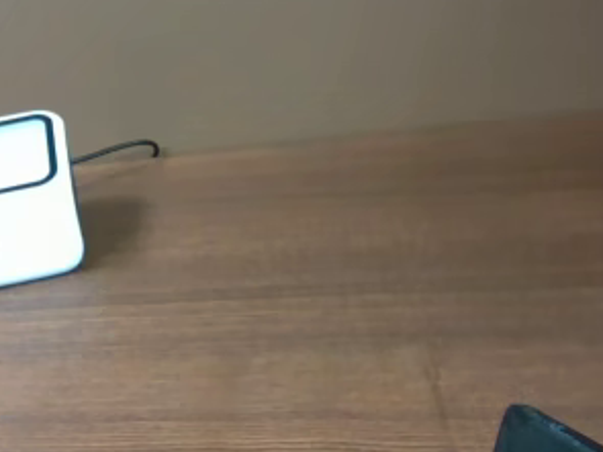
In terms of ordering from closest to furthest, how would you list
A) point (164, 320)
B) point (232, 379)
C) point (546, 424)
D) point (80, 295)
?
point (546, 424) → point (232, 379) → point (164, 320) → point (80, 295)

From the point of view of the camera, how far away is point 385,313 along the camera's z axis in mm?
404

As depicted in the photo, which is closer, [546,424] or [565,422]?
[546,424]

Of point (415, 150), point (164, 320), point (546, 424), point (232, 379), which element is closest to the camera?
point (546, 424)

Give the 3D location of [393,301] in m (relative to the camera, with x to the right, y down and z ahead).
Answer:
(0.052, 0.044, 0.414)

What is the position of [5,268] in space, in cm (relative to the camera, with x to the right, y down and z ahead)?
(-20.8, 3.1, 43.9)

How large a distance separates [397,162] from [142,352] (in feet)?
0.94

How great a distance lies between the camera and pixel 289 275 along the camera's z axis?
444 mm

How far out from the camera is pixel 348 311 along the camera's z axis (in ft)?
1.34

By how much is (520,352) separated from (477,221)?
0.13 meters

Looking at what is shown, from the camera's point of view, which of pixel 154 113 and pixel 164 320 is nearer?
pixel 164 320

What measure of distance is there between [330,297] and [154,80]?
28.3 cm

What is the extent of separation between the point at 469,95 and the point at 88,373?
41.5cm

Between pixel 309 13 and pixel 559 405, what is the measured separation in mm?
365

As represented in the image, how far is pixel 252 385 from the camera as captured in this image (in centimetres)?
35.7

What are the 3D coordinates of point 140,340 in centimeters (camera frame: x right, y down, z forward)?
(-9.7, 6.9, 39.2)

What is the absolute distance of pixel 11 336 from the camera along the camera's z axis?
400mm

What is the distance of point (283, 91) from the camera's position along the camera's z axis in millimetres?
600

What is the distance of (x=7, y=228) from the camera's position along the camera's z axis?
0.43 m

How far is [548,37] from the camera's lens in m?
0.60

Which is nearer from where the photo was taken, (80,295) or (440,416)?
(440,416)

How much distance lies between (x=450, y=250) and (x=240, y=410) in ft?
0.62

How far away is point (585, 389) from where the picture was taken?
0.35m
